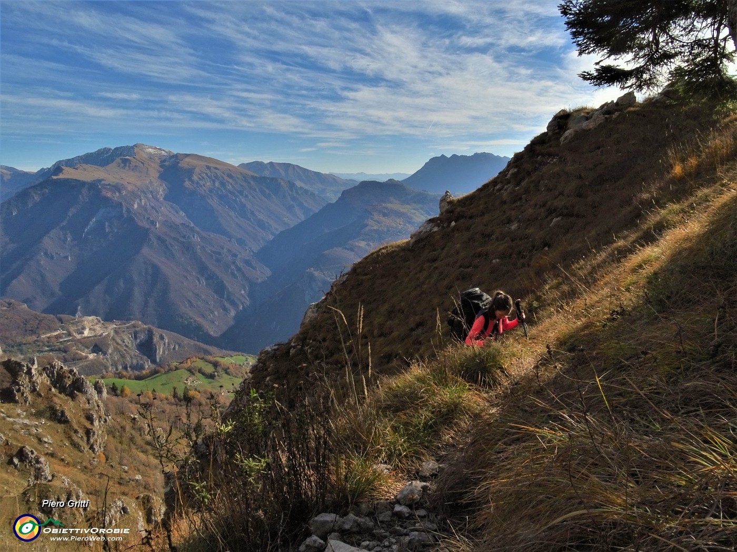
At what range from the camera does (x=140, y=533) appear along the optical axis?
3.03 m

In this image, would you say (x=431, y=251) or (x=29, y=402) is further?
(x=29, y=402)

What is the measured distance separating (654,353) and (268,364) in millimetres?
18089

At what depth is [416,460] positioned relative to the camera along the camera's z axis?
3252 mm

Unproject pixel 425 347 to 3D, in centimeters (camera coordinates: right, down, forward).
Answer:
(177, 223, 1252)

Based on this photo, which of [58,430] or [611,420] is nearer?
[611,420]

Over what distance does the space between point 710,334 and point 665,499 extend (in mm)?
1595

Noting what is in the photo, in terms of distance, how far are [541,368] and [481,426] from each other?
3.62 feet

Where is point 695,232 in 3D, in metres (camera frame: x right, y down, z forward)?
(4.20, -0.56, 5.14)

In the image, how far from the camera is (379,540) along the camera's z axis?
2354 mm

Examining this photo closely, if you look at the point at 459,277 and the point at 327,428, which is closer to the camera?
the point at 327,428

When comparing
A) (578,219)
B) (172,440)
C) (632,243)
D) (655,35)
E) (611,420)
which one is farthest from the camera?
(578,219)

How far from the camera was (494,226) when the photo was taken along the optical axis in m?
18.8

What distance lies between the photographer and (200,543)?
2.45 metres

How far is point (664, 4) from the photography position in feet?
33.5

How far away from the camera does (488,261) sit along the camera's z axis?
16078 mm

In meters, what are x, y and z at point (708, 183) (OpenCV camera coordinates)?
(7.29, -1.98, 8.57)

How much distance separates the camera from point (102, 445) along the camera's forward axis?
74688 millimetres

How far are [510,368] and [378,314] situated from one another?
13.9 metres

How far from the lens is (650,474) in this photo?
1538mm

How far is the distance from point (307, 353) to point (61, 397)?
311 ft

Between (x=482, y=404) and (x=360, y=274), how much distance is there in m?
18.7

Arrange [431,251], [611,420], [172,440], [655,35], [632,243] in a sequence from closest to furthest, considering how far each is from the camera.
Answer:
[611,420] < [172,440] < [632,243] < [655,35] < [431,251]
